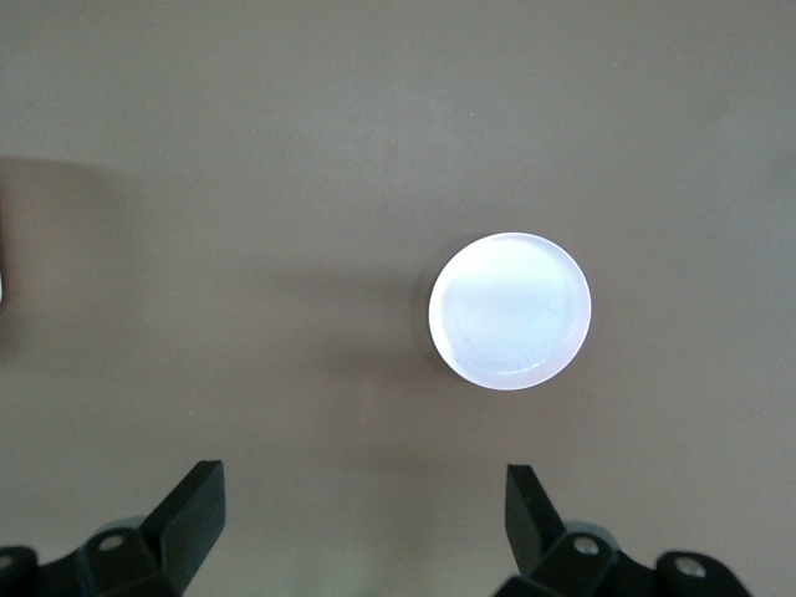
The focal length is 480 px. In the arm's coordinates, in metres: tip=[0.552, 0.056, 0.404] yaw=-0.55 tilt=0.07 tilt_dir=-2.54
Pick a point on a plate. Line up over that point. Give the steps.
Plate: at (510, 305)
Going straight down, the gripper lands at: (397, 289)
Error right in the image ≈ 0.131 m
Error up in the image ≈ -0.019 m
Image right, in the arm's axes = (cos(yaw), sin(yaw)) = (cos(-0.55), sin(-0.55)) = (0.853, -0.523)
Image up, in the arm's axes = (-sin(yaw), cos(yaw)) = (0.523, 0.853)
Move = error right * image right + error up * image up = 0.131 * (0.853, -0.523) + (-0.019) * (0.523, 0.853) = (0.102, -0.085) m
New position = tip + move = (0.552, 0.056) + (0.102, -0.085) = (0.654, -0.029) m
Distance to move = sqrt(0.102^2 + (-0.085)^2) = 0.133 m
Already lined up (within 0.02 m)? 0.133 >= 0.02, so no
